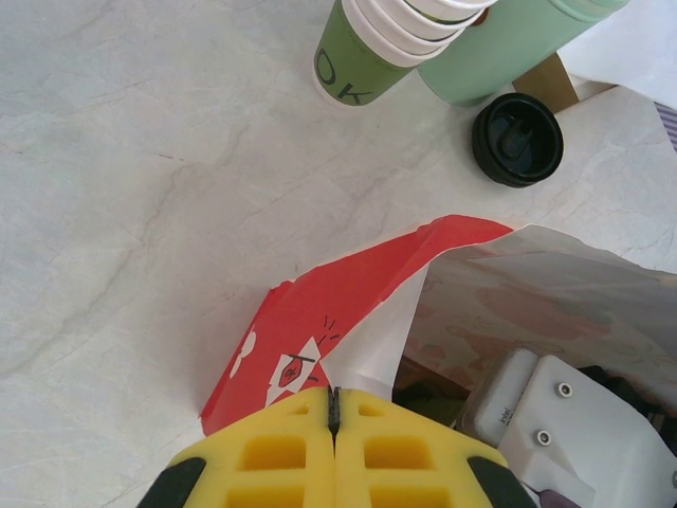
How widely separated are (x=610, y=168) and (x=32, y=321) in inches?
23.24

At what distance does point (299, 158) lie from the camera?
1.141 ft

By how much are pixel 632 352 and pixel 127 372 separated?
0.293 metres

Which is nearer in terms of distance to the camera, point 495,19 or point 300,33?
point 495,19

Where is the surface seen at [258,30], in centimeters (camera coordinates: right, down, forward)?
(-6.3, -19.0, 34.9)

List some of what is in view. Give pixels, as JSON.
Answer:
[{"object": "bag", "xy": [349, 303]}]

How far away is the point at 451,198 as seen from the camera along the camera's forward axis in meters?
0.399

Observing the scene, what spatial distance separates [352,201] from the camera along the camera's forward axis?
1.183ft

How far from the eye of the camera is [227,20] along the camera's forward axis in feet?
1.116

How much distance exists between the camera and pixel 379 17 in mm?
249

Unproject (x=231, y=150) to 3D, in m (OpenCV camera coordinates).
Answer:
(-0.080, -0.082, 0.327)

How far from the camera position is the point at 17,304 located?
0.264 metres

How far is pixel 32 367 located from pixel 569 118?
56.1 centimetres

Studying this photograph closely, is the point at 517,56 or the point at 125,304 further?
the point at 517,56

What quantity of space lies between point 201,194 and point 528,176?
298mm

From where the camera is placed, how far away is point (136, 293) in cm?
29.0

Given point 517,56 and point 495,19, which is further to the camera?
point 517,56

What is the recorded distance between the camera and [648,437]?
15.1cm
